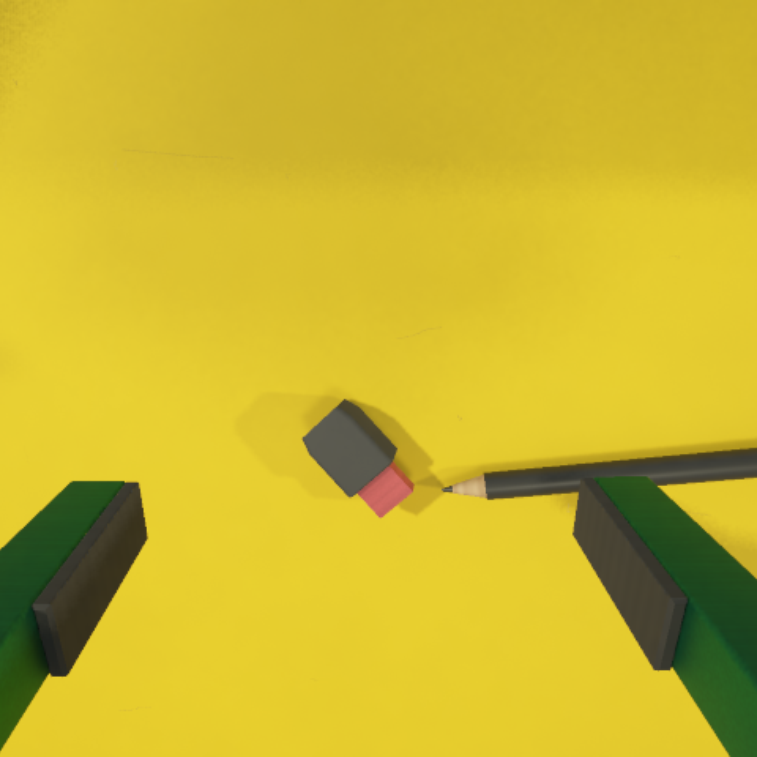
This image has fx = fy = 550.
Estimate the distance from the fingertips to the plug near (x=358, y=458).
3.7 inches
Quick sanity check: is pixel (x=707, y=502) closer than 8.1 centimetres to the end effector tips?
Nope
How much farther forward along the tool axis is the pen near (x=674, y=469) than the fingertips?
3.0 inches
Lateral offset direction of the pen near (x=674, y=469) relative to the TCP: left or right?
Right
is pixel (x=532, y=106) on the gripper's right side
Yep
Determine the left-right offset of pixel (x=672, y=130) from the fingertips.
Right by 3.9 inches
